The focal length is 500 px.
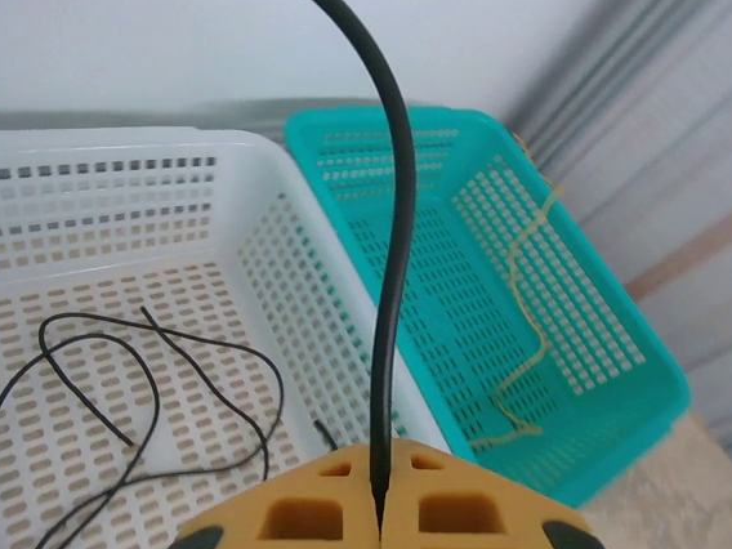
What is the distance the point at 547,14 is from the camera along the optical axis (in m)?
0.607

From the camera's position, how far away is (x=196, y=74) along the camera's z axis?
17.69 inches

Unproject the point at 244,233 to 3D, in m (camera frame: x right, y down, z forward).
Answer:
(-0.097, -0.032, 0.402)

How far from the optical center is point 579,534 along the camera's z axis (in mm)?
59

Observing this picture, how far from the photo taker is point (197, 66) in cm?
44.3

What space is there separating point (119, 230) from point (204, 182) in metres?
0.070

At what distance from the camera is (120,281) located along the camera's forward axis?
14.79 inches

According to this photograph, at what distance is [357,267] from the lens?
343 mm

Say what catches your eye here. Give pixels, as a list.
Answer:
- pale yellow cable (527, 321)
- black cable (404, 231)

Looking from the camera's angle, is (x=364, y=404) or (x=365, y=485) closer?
(x=365, y=485)

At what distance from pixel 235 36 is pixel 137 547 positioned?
39.2 centimetres

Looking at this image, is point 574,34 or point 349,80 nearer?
point 349,80

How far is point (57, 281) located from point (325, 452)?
0.740ft

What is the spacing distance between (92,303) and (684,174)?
65.2cm

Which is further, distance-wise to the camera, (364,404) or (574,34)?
(574,34)

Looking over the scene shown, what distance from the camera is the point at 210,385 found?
35.5 centimetres

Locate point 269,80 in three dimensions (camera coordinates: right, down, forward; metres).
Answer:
(-0.094, -0.189, 0.493)

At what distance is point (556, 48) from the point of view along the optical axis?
0.675 metres
